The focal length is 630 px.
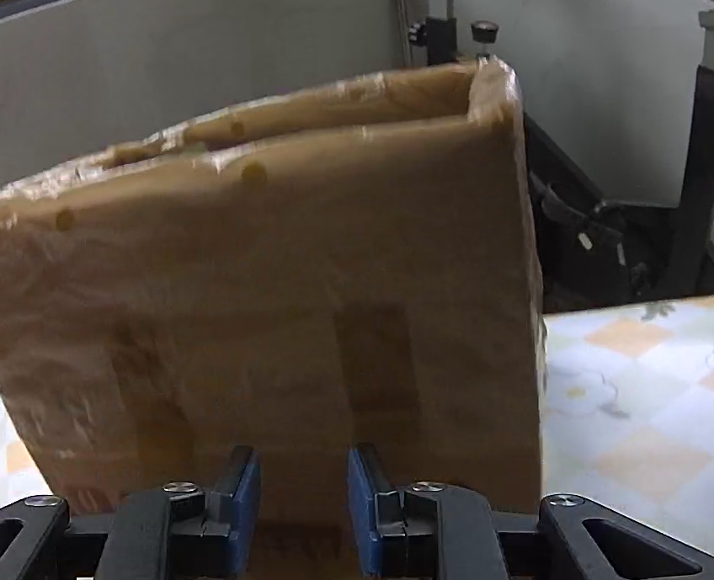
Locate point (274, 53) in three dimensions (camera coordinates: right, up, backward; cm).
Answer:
(-18.1, 54.3, -136.6)

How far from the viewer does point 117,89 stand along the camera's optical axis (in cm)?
117.3

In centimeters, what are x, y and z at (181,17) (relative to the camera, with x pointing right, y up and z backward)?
(-36.5, 58.7, -122.2)

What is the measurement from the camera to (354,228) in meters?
0.221

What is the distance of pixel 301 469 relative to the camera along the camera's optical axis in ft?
0.902

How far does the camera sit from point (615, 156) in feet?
4.116

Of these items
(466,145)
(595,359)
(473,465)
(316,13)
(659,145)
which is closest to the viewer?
(466,145)

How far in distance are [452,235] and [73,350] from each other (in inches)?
7.26

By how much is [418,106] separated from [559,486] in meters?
0.242

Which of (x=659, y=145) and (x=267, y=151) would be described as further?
(x=659, y=145)

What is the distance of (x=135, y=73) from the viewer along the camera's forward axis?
1.189 meters

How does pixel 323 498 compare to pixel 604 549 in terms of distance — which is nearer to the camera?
pixel 604 549

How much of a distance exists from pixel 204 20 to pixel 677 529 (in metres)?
1.300

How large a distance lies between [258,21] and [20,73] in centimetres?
54.6

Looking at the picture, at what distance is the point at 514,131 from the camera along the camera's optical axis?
20.3 centimetres

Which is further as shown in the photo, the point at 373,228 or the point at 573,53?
the point at 573,53

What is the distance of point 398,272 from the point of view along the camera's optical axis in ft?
0.742

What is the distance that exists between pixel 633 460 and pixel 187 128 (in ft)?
1.203

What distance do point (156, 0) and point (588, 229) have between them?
0.966 metres

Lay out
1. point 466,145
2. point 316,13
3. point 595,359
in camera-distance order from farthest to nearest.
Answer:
1. point 316,13
2. point 595,359
3. point 466,145

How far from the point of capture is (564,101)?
1312 mm

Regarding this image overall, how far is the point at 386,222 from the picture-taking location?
21.8cm

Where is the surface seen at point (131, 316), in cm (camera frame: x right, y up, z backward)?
(-9.6, -1.1, -25.9)
